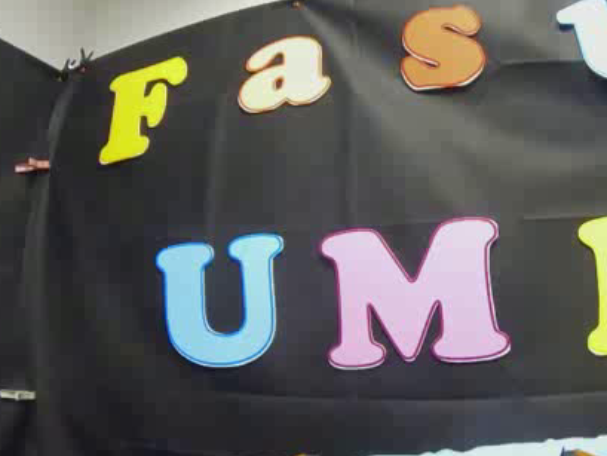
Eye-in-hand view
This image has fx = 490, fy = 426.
Quick one: depth of the spot at pixel x=112, y=229? Use centimeters. Leave out the unit. Answer: 120.2
Give me the range from the camera to the spot at pixel x=218, y=265. Use centimeters. Leave out the unit. Answer: 106.2
Where along the depth axis is the spot at pixel x=195, y=373, counting from the camera? Use centimeters. Leave out the unit. Answer: 101.3
Can you tell how far the spot at pixel x=359, y=15 is from the camera? Use centimeters. Leave out the unit. Answer: 110.6
Say the depth of the spot at pixel x=76, y=339. Use centimeters. Leave out the unit. Answer: 115.2
Guess how far the spot at pixel x=210, y=31 is from the lens. Use centimeters. Leave out the unit. Answer: 128.0
distance from the spot at pixel x=218, y=265 to the spot at pixel x=195, y=373? Use centimeters. Leave out the unit. Answer: 27.6
camera to the spot at pixel x=220, y=12 distance pls
Use centimeters. Leave out the unit. Answer: 144.3
